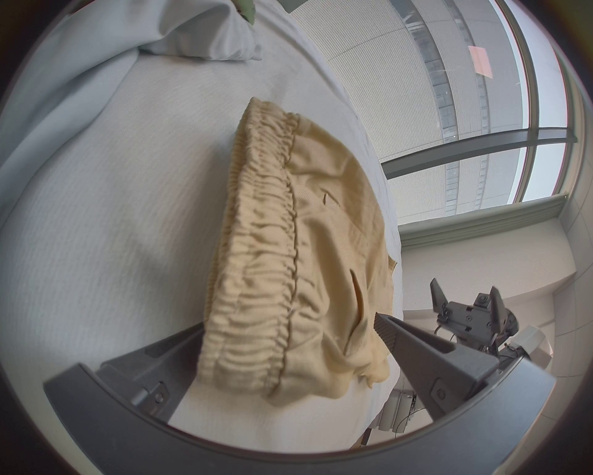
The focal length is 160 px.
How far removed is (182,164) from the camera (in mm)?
70

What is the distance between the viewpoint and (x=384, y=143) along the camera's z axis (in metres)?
1.075

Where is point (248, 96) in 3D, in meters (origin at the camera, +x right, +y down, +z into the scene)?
(-0.042, -0.128, 0.112)

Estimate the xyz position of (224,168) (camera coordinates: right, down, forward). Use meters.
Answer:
(-0.045, -0.044, 0.091)

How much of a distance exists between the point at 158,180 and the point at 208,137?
0.043 meters

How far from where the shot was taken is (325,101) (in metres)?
0.271

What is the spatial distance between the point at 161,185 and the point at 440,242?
7.550ft

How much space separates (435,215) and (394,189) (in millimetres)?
640

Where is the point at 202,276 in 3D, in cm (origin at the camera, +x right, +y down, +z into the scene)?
(-4.7, 2.0, 7.3)

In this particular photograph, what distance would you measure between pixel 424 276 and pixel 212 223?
84.55 inches

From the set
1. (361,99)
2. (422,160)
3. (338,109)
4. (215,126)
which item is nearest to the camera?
(215,126)

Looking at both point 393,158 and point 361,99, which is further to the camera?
point 393,158

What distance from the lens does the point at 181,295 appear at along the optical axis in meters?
0.063

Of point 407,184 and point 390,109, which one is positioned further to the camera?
point 407,184

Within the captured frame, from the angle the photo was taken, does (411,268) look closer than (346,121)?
No

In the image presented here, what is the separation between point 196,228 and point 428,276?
7.112 feet

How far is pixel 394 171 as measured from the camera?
3.740 feet

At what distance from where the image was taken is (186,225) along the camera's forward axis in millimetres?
70

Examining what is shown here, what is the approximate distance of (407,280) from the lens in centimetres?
161.5

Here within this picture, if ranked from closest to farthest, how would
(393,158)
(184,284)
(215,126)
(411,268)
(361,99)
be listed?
(184,284) → (215,126) → (361,99) → (393,158) → (411,268)

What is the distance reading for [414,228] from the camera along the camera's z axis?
4.955ft

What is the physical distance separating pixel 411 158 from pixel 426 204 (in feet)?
1.861

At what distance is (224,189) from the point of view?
9.1 cm
